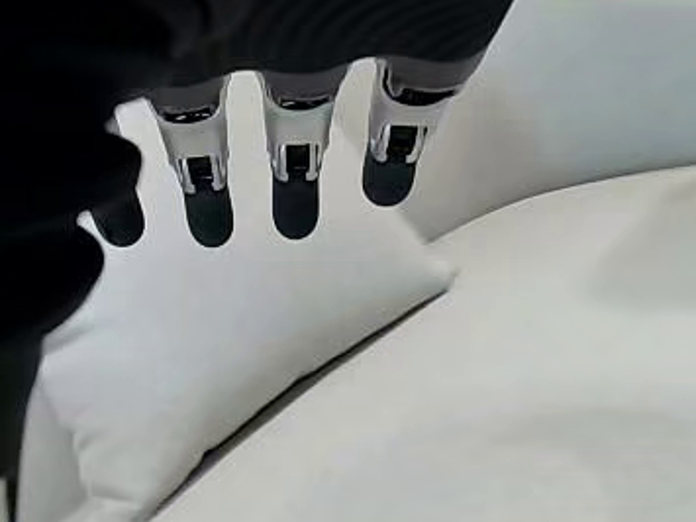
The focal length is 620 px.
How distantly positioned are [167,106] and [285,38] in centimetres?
5.7

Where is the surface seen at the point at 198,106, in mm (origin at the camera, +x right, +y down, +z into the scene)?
(-35, -36, 143)

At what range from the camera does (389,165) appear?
18.6cm

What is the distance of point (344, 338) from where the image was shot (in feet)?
1.724

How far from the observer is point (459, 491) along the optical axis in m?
0.290

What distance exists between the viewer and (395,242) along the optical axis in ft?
1.830

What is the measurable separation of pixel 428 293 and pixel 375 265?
5.3 cm

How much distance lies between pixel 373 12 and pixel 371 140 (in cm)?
8.5

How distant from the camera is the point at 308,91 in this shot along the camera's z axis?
12.9 centimetres

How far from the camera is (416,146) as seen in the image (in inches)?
6.90

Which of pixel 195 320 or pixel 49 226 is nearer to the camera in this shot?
pixel 49 226

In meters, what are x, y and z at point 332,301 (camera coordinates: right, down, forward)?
(-0.014, 0.034, 0.525)

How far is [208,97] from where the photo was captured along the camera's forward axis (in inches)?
5.59

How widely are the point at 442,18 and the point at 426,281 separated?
462 millimetres

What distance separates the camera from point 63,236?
0.059 meters

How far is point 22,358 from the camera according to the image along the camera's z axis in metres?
0.059

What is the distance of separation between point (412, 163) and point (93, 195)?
136 mm

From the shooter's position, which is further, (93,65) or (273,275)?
(273,275)

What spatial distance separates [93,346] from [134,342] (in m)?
0.033

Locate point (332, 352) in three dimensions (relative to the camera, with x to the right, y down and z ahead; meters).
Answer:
(-0.014, 0.077, 0.522)

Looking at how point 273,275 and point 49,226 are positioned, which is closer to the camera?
point 49,226
